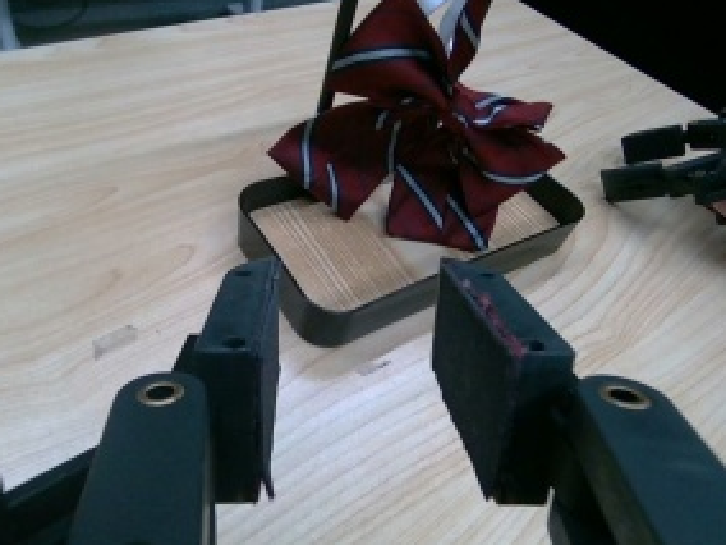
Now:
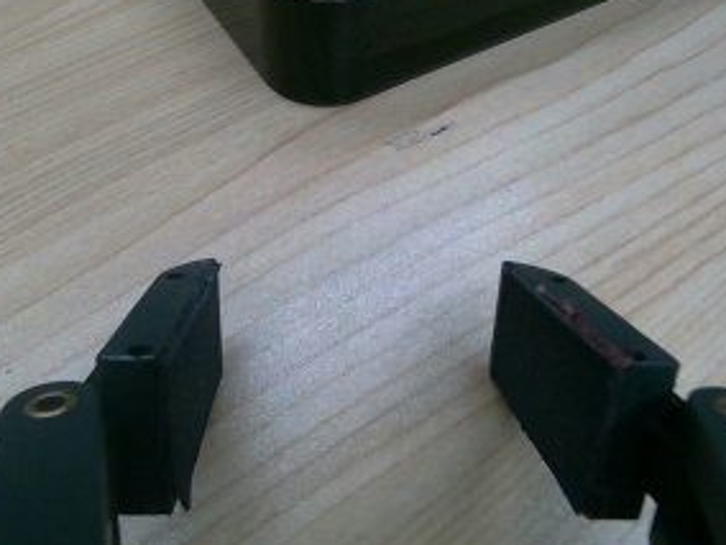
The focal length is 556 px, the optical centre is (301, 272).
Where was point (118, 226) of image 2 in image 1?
hidden
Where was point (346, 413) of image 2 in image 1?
[341, 512]
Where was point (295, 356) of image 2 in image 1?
[316, 484]
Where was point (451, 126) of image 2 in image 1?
[389, 362]
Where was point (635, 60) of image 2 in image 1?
hidden
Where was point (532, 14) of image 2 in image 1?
[431, 301]
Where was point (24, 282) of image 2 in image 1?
hidden
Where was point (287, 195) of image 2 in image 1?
[309, 398]
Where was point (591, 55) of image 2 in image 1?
hidden
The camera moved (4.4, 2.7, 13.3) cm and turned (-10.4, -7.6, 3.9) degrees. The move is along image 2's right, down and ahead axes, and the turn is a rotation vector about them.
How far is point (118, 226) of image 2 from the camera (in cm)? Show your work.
Match in image 1: hidden, so can't triangulate
Depth ≈ 12.5 cm
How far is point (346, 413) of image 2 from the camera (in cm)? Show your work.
Match in image 1: (341, 512)
Lens distortion: small
With the camera's turn undone = (341, 512) rotated by (10.4, 7.6, -3.9) degrees = (424, 398)
Disparity in x = 424 - 346 = 78 px
Pixels from centre = 424 - 301 = 123 px
Depth = (focal length × move right - pixels from centre × move ahead) / disparity = (556 × 4.4 - 123 × 13.3) / 78 = (2446.4 - 1635.9) / 78 = 810.5 / 78 = 10.4 cm
